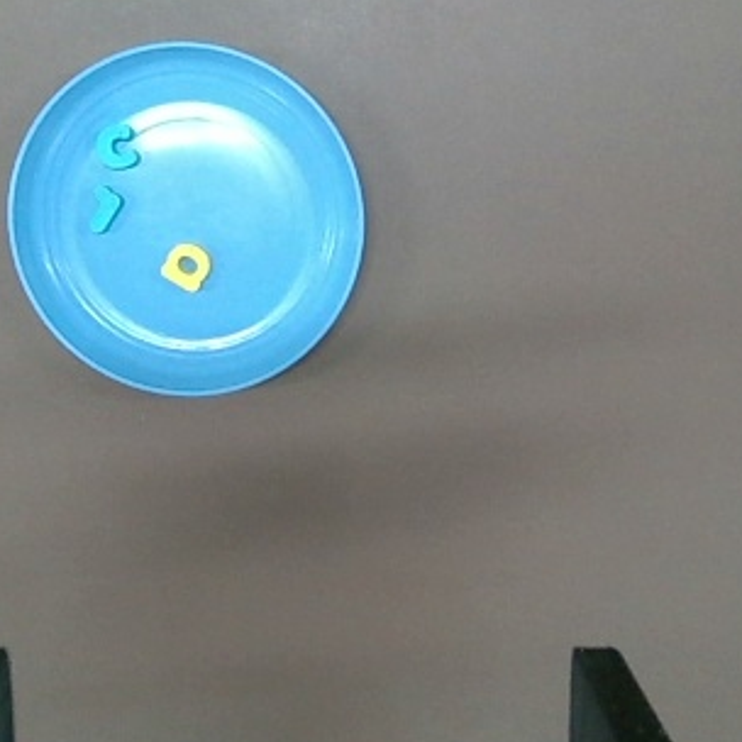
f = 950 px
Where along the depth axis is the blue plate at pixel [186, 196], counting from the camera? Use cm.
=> Its depth is about 54.5 cm.
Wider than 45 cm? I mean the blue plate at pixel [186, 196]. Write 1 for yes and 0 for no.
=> 0
